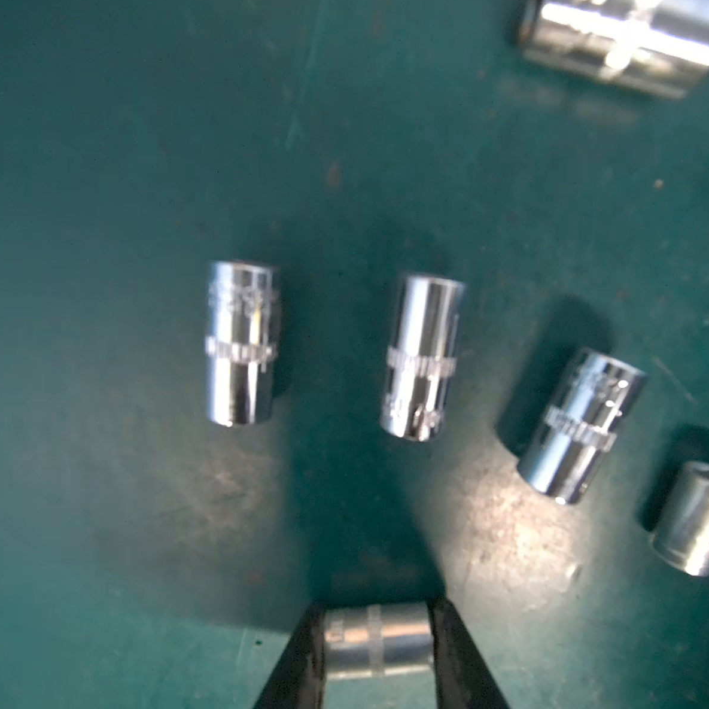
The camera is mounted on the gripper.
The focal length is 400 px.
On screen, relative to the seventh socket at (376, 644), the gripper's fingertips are higher.
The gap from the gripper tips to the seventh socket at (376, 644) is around 0.010 m.
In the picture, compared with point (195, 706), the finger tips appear higher.
